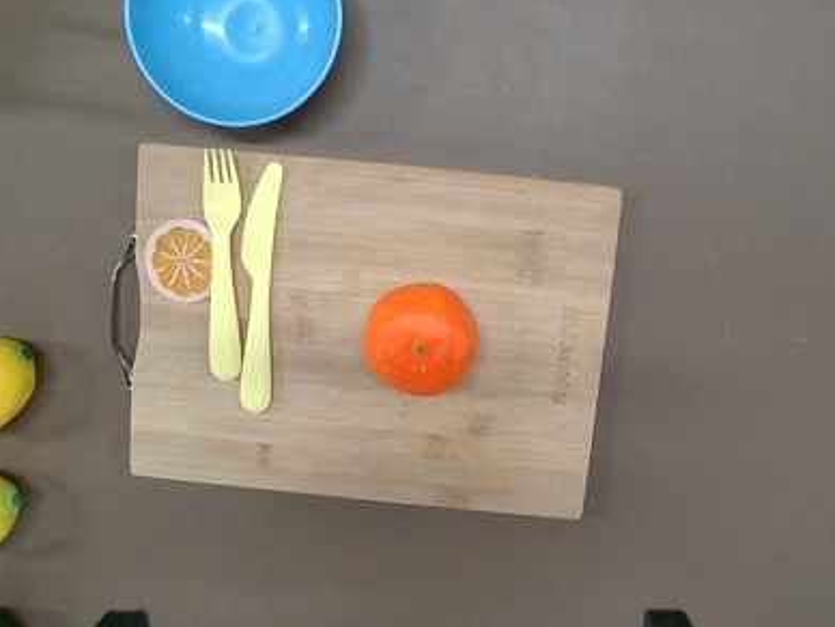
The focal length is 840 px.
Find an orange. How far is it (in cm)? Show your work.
Position in the image: (425, 335)
Endpoints: (364, 339), (476, 339)
Apparent size = 476 − 364 = 112 px
Real size ≈ 7.1 cm
Distance = focal length × real size ÷ apparent size = 840 × 7.1 ÷ 112 = 53.2 cm
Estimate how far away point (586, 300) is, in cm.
57.4
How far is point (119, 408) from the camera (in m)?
0.605
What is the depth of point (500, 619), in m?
0.626
